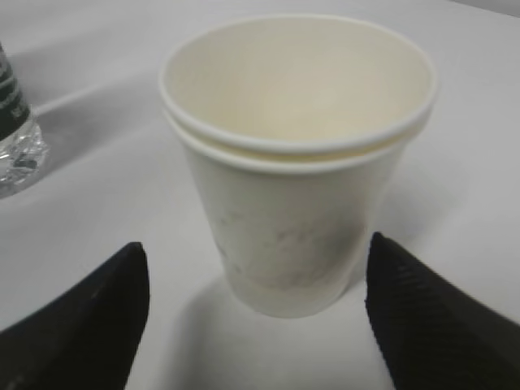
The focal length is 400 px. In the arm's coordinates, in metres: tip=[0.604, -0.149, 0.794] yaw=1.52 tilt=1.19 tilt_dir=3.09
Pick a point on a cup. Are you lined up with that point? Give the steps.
Cup: at (295, 111)
Spot straight below the gripper: (258, 264)
Offset right in the image ≈ 0.014 m
Offset up in the image ≈ 0.055 m
Image right, in the arm's axes = (cos(yaw), sin(yaw)) = (cos(1.52), sin(1.52)) = (0.051, 0.999)
Image up, in the arm's axes = (-sin(yaw), cos(yaw)) = (-0.999, 0.051)
Move = offset right × image right + offset up × image up = 0.014 × (0.051, 0.999) + 0.055 × (-0.999, 0.051) = (-0.054, 0.017) m
New position = tip + move = (0.604, -0.149) + (-0.054, 0.017) = (0.550, -0.132) m
Distance to move = √((-0.054)² + 0.017²) = 0.057 m
Lined up (within 0.02 m)? 0.057 ≥ 0.02, so no
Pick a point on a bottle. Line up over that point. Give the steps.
Bottle: at (24, 149)
Spot straight below the gripper: (258, 264)
Offset right in the image ≈ -0.115 m
Offset up in the image ≈ 0.087 m
Image right, in the arm's axes = (cos(yaw), sin(yaw)) = (cos(1.52), sin(1.52)) = (0.051, 0.999)
Image up, in the arm's axes = (-sin(yaw), cos(yaw)) = (-0.999, 0.051)
Move = offset right × image right + offset up × image up = -0.115 × (0.051, 0.999) + 0.087 × (-0.999, 0.051) = (-0.093, -0.110) m
New position = tip + move = (0.604, -0.149) + (-0.093, -0.110) = (0.511, -0.259) m
Distance to move = √((-0.093)² + (-0.110)²) = 0.144 m
Lined up before moving (within 0.02 m)? 0.144 ≥ 0.02, so no
